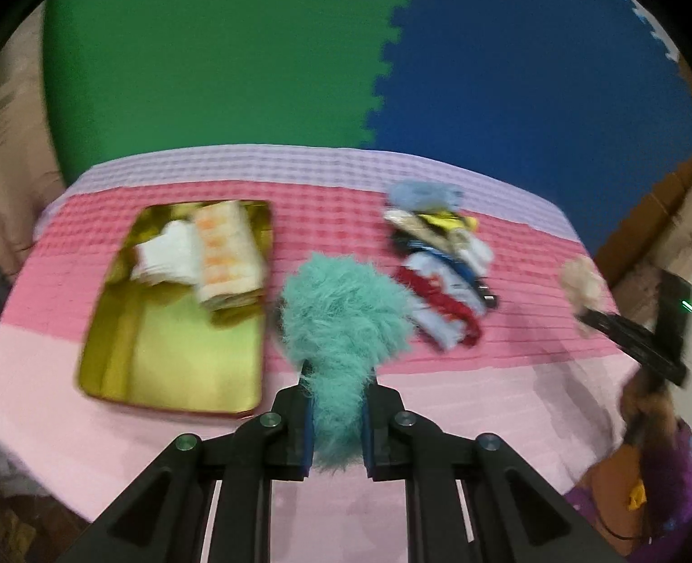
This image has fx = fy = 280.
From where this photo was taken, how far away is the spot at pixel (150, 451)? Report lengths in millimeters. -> 162 millimeters
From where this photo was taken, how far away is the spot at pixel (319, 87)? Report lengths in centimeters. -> 41.2 centimeters
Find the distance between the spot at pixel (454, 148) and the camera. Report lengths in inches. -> 20.2 inches
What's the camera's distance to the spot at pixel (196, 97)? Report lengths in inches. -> 15.0 inches
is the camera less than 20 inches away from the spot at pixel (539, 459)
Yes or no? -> yes
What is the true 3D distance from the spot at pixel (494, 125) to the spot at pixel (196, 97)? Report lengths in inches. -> 23.3 inches
